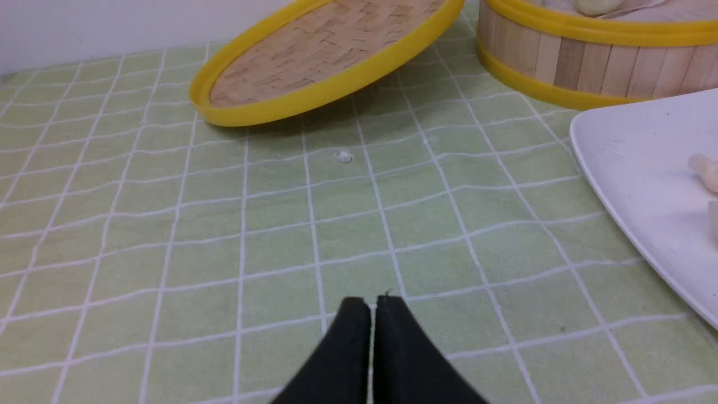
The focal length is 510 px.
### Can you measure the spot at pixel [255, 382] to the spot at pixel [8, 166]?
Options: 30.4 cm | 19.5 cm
30.4 cm

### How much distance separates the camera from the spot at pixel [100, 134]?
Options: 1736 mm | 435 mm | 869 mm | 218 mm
435 mm

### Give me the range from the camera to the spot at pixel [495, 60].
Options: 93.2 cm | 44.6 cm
44.6 cm

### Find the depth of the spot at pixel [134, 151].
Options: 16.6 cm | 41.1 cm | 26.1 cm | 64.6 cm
41.1 cm

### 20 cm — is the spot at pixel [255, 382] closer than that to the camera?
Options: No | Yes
No

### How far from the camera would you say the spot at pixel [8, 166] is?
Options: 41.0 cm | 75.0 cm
41.0 cm

